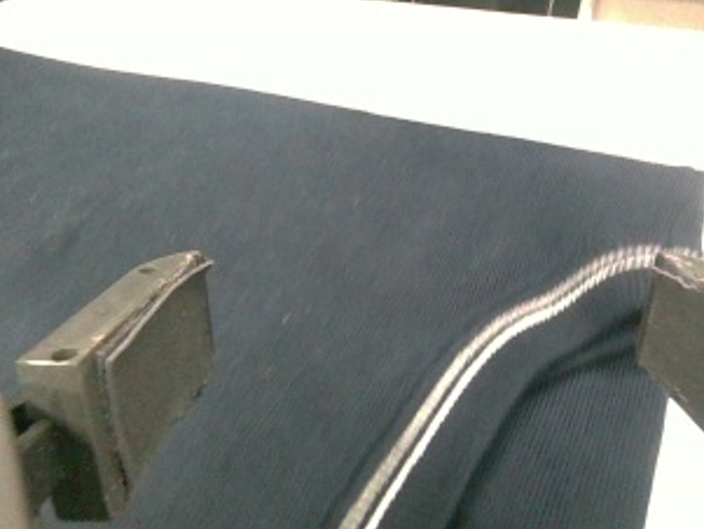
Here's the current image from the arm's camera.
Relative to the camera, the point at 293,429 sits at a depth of 14.6 centimetres.
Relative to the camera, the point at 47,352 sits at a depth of 6.7 centimetres.
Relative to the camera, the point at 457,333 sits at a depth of 16.2 centimetres.
